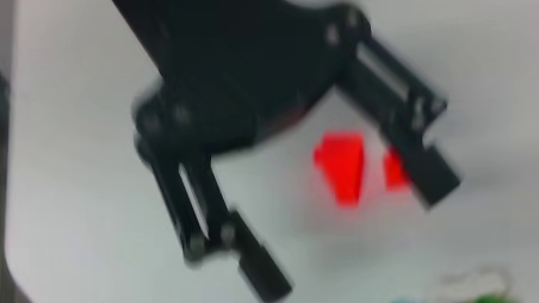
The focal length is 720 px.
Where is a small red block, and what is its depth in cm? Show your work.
Position in the image: (339, 155)
Edge pixels: (339, 134), (339, 203)
Size in pixels = 203 - 134 = 69 px
Physical size ~ 3.1 cm
Distance = focal length * physical size / size in pixels = 720 * 3.1 / 69 = 32.3 cm
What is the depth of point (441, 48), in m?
0.36
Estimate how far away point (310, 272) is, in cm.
31.8
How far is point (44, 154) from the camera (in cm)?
38.5
